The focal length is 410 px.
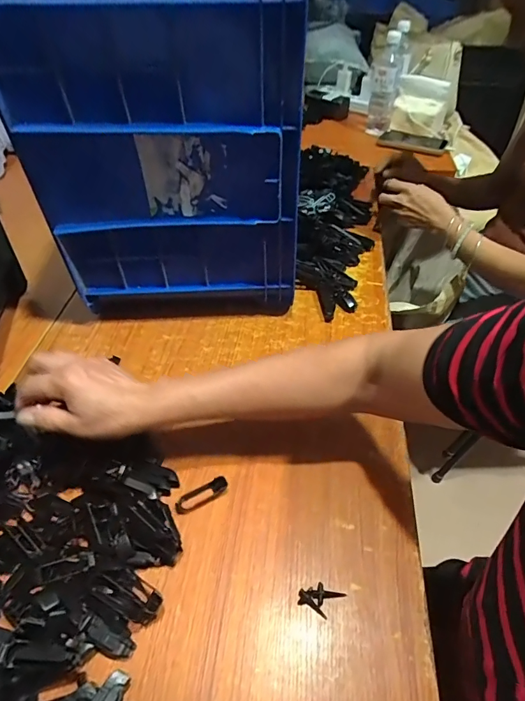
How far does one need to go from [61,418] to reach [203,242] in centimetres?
30.7

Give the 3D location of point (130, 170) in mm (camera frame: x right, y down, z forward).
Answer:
(-148, -201, 492)

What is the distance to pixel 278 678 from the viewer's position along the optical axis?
0.32 m

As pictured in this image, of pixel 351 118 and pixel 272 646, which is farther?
pixel 351 118

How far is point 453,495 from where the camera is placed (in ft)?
3.33

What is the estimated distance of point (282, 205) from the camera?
50.6 cm

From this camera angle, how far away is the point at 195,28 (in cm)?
40.9

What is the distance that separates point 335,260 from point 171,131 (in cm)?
32.6

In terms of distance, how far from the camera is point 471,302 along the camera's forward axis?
2.633 feet

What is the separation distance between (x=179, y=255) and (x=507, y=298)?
609 mm

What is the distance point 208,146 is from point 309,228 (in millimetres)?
259

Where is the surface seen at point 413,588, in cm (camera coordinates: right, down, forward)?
(13.9, 22.0, 35.9)

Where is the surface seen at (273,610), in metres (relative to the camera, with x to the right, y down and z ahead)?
(0.010, 0.232, 0.350)

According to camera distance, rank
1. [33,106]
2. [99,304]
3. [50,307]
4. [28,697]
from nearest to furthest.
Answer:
1. [28,697]
2. [33,106]
3. [99,304]
4. [50,307]

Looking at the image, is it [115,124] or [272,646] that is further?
[115,124]

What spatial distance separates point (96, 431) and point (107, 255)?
0.869ft

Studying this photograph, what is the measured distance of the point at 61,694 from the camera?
31.1 cm

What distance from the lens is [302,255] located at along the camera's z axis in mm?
691

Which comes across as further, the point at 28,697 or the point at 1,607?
the point at 1,607

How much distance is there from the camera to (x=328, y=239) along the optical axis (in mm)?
701

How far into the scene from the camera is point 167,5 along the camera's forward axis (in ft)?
1.26

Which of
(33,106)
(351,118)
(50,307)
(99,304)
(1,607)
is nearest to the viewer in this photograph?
(1,607)

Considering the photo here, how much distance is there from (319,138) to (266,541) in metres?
1.14
